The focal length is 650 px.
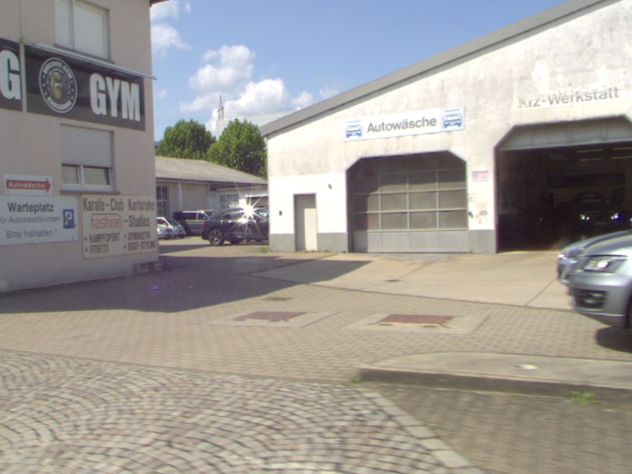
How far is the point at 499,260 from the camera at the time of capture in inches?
767

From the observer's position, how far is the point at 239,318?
9.18 metres

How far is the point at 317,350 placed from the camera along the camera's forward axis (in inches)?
277

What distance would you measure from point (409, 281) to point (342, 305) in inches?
191

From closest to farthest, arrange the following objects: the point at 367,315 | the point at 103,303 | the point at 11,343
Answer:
the point at 11,343, the point at 367,315, the point at 103,303

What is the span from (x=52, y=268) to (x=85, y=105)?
385 centimetres

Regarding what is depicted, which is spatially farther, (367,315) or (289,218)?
(289,218)

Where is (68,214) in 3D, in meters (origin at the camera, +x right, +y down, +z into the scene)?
(-5.71, -0.50, 14.38)

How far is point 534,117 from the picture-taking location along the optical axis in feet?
69.0

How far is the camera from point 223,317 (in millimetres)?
9662

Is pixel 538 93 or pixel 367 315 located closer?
pixel 367 315

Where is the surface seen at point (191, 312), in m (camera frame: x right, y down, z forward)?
(-1.98, 1.16, 10.22)

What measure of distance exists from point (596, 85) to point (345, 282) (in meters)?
10.5

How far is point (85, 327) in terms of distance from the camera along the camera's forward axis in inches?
336

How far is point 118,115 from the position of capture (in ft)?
52.8

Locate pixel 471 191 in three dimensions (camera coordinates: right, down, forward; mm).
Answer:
(4765, -1382, 21778)

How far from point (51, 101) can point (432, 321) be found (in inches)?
389

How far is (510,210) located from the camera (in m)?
26.8

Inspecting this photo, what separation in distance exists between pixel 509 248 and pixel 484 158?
3572 mm

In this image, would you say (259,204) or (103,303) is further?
(259,204)

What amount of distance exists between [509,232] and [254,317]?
641 inches

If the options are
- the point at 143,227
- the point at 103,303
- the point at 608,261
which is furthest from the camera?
the point at 143,227

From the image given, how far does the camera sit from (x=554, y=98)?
20812 mm
